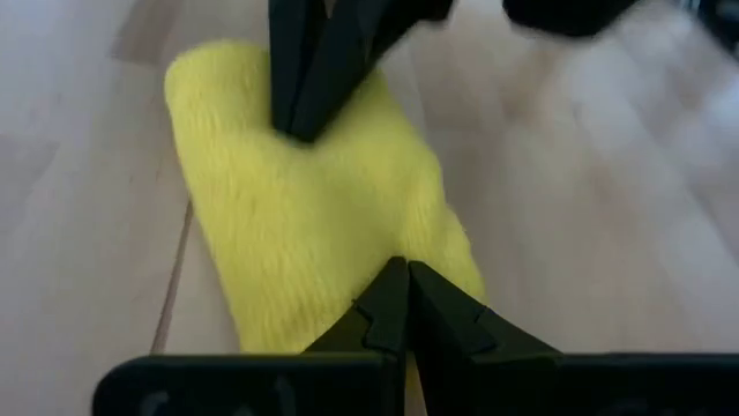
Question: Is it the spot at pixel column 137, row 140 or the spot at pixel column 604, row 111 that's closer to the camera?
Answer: The closer one is the spot at pixel column 137, row 140.

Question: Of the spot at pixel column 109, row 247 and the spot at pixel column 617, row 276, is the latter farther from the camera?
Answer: Yes.

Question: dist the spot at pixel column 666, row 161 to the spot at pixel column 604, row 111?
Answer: Estimated: 1.4 inches.

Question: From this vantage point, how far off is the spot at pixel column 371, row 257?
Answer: Maybe 4.0 inches.

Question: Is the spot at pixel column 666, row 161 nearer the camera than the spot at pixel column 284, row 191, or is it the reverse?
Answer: It looks like the spot at pixel column 284, row 191 is nearer.

